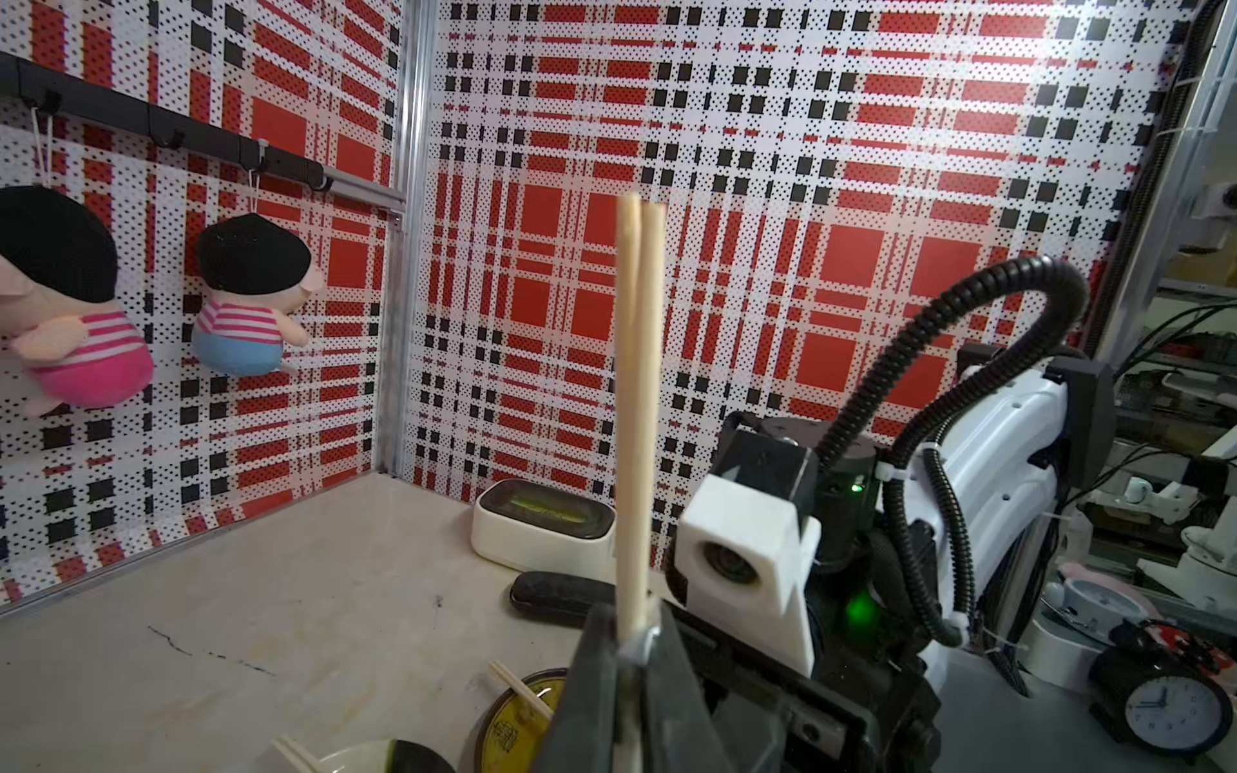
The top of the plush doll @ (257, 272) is 0.35m above the table.
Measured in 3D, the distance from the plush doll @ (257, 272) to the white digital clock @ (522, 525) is 0.41m.
